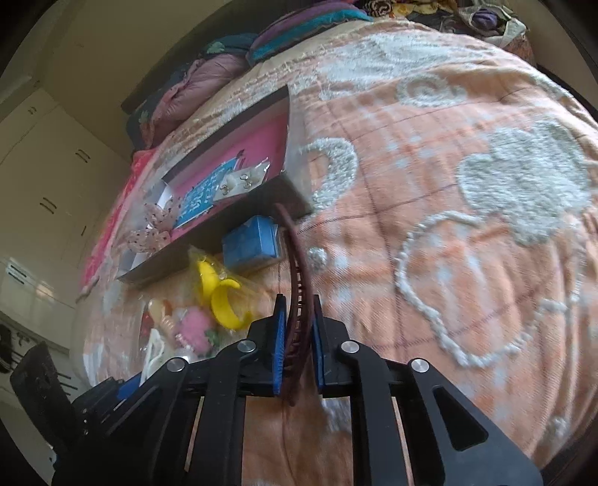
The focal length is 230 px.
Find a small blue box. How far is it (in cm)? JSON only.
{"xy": [250, 247], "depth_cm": 15.1}
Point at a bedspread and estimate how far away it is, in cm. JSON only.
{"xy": [449, 235], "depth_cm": 10.7}
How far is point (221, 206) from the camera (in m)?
0.240
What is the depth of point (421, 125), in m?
0.148
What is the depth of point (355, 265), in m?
0.130
